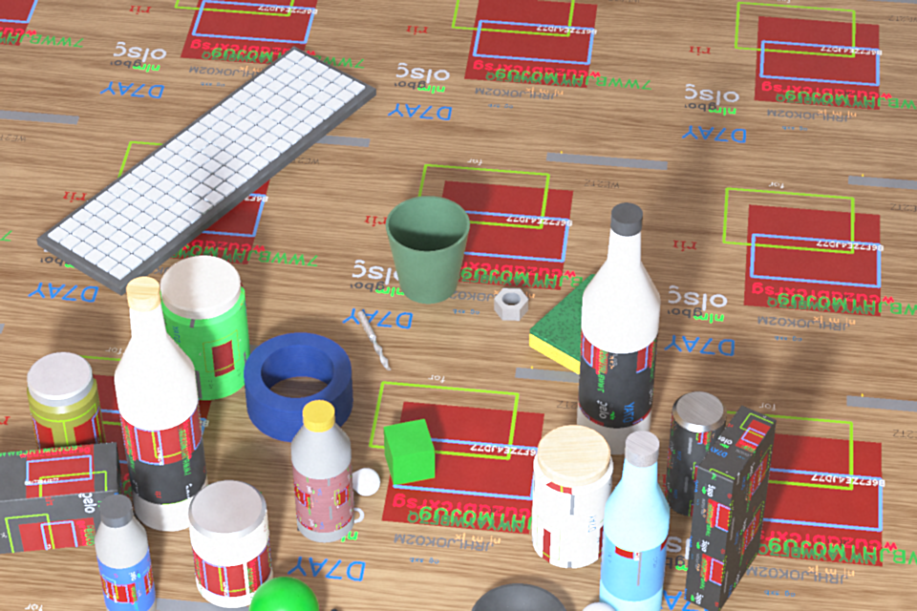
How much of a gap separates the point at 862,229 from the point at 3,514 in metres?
1.009

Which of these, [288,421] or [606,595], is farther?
[288,421]

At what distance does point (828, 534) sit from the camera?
235.9cm

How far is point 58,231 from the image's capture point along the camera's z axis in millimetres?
2650

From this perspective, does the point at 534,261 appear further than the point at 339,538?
Yes

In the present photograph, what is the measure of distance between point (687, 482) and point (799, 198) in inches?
19.85

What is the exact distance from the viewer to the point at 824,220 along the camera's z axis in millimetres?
2684

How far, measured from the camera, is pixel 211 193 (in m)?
2.694

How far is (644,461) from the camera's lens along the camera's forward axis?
213.2 cm

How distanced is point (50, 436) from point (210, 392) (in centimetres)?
19.3

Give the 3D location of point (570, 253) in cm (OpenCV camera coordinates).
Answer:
(12.5, -5.8, 264.6)

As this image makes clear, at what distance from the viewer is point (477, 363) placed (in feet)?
8.291

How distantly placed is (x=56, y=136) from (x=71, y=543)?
0.626 meters

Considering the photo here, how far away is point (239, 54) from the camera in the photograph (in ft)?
9.502

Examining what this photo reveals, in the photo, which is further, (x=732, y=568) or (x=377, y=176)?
(x=377, y=176)

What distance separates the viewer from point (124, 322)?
101.28 inches

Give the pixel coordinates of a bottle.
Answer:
(123, 558)

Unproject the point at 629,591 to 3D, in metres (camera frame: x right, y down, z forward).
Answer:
(0.161, 0.269, 2.239)
